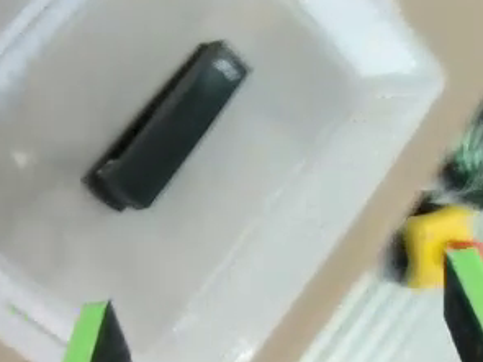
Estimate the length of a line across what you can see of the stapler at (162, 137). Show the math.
Real span ≈ 12.7 cm
Edge pixels: (105, 203), (236, 54)
Span in the image = √((236 - 105)² + (203 - 54)²) = 198 px
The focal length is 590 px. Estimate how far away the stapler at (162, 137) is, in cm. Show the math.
Depth = focal length · real span / span in the image = 590 · 12.7 / 198 = 37.8 cm
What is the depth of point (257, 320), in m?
0.369
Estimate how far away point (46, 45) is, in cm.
35.5
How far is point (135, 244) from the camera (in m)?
0.391
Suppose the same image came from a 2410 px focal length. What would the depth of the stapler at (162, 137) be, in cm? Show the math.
Depth = focal length · real span / span in the image = 2410 · 12.7 / 198 = 154.6 cm
